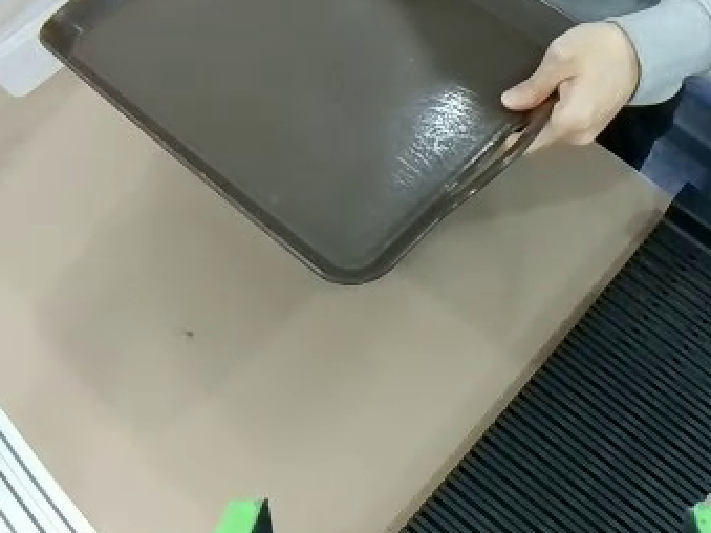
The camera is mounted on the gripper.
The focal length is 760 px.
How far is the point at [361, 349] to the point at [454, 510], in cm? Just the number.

16.6

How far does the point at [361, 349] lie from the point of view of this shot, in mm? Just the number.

666

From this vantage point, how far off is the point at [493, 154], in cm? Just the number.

51.9

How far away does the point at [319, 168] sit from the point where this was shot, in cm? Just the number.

53.4

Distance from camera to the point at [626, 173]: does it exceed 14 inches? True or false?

true

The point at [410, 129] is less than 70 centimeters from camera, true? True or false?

true

